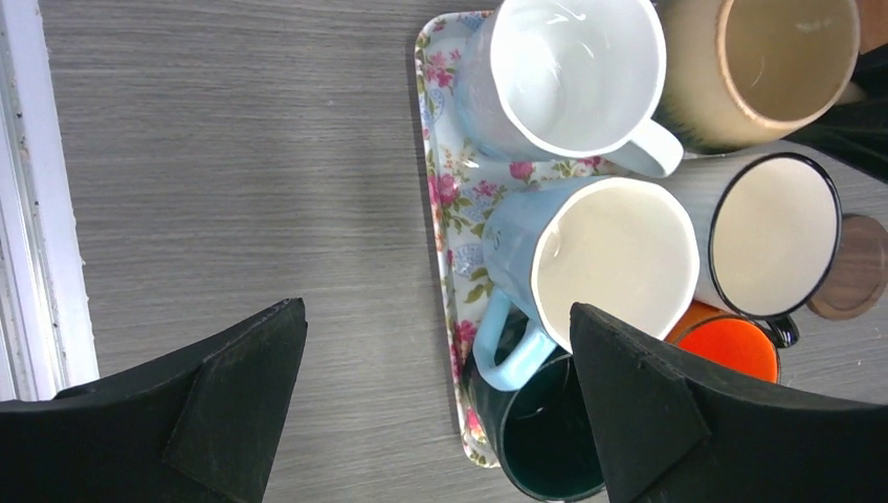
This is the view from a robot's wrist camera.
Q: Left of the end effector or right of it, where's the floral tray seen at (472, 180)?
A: To grasp the floral tray seen at (472, 180), the jaws have to slide right.
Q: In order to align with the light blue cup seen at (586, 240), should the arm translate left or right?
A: With respect to the fingers, the light blue cup seen at (586, 240) is located on the right.
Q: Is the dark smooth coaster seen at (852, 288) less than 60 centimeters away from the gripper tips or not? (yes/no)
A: yes
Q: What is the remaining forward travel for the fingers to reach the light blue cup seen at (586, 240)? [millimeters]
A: The gripper's remaining advance to be level with the light blue cup seen at (586, 240) is 91 millimeters.
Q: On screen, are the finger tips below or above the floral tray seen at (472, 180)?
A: The finger tips appear below the floral tray seen at (472, 180) in the picture.
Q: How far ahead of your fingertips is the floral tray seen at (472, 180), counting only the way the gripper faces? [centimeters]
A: The remaining forward travel before the fingers are even with the floral tray seen at (472, 180) is 14.4 centimeters.
